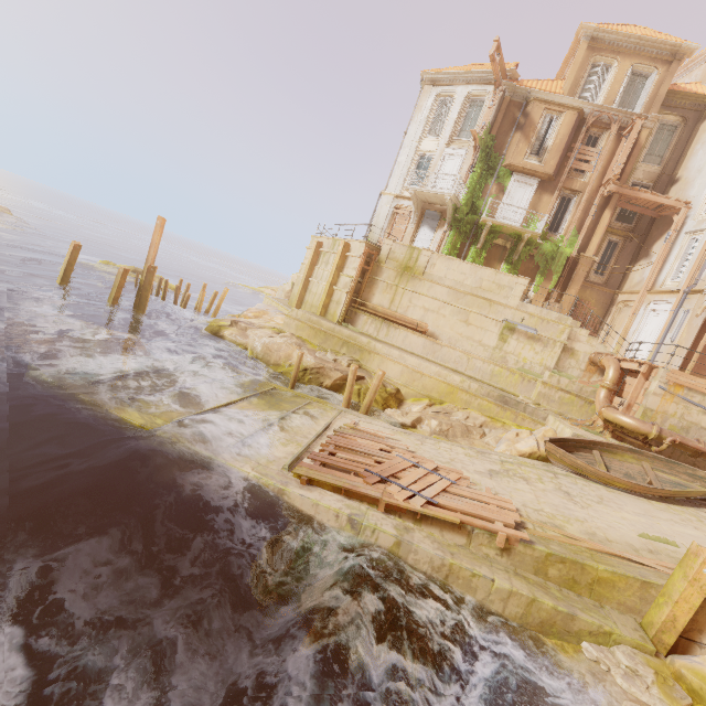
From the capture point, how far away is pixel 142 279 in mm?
18375

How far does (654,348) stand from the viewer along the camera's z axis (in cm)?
1859

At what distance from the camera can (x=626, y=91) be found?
2133 cm

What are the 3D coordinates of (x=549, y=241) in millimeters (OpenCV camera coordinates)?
(12542, -7132, 22484)

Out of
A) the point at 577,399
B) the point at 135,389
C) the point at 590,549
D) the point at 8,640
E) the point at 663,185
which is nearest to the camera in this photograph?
the point at 8,640

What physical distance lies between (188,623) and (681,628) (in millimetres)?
8748

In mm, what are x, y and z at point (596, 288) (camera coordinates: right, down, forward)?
(15999, -4245, 23219)

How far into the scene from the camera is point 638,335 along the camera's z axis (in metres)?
20.4

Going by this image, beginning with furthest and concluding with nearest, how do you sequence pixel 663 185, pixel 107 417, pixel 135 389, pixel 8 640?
pixel 663 185 → pixel 135 389 → pixel 107 417 → pixel 8 640

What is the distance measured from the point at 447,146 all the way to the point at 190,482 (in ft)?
83.7

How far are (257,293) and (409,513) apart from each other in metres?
56.8

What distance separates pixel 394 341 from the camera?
20094 mm

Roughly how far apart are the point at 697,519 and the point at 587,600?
6321 millimetres

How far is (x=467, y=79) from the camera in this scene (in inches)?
925

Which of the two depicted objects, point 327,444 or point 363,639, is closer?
point 363,639

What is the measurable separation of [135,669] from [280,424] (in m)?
6.98

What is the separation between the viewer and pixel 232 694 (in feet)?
15.1

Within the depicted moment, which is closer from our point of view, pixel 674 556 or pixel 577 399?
pixel 674 556

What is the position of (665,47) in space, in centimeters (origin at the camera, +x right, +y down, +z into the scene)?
(1786, -1742, 2016)

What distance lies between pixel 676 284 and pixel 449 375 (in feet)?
46.6

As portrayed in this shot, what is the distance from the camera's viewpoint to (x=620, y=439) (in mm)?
13922

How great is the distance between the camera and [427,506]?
7.82 metres

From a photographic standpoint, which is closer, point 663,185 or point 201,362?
point 201,362
